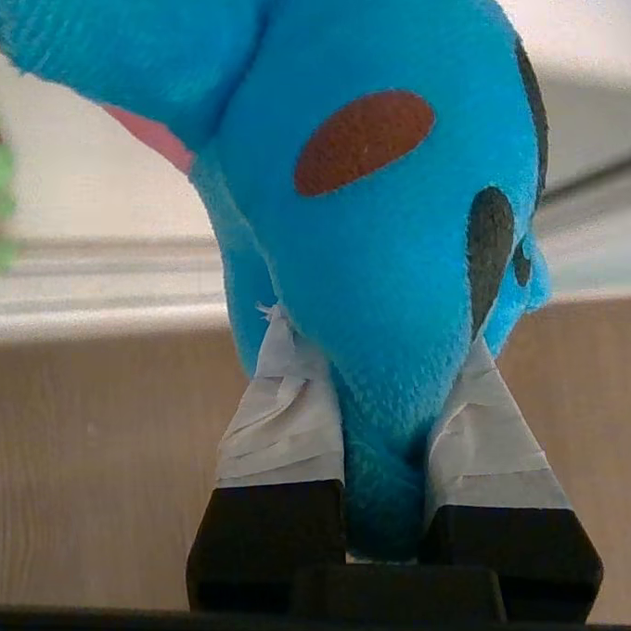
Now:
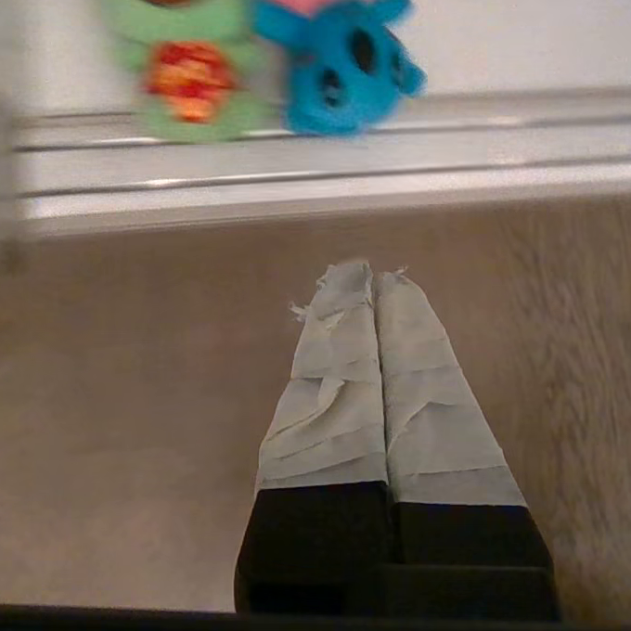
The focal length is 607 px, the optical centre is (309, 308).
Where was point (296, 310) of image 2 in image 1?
[48, 421]
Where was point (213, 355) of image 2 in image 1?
out of view
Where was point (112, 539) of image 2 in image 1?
out of view
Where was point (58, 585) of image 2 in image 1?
out of view
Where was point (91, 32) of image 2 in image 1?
out of view
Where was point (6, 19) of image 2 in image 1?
out of view
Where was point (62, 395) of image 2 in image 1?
out of view
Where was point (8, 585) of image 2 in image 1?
out of view
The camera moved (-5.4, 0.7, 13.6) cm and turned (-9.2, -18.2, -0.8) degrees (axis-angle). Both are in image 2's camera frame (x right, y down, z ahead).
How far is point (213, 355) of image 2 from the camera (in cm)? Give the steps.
In image 1: out of view, so can't triangulate
Estimated depth ≈ 62.7 cm
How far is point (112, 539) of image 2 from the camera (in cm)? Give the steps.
In image 1: out of view, so can't triangulate
Estimated depth ≈ 61.0 cm
